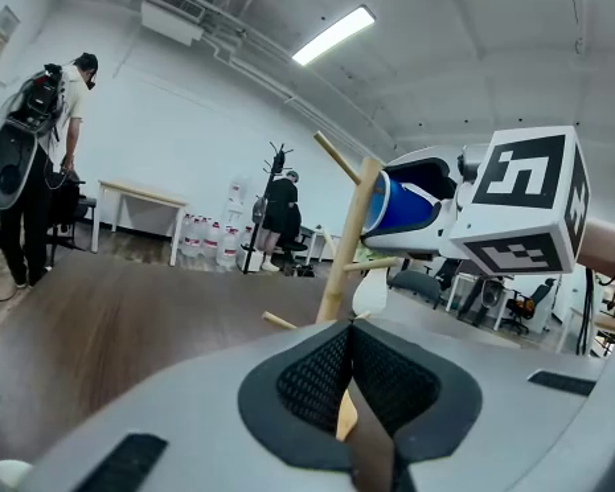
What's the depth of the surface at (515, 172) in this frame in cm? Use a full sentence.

The distance from the camera to the surface at (515, 172) comes out to 7.2 cm.

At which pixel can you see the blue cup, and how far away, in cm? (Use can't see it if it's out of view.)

(405, 206), 19.1 cm

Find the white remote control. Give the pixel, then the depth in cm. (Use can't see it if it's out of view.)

can't see it

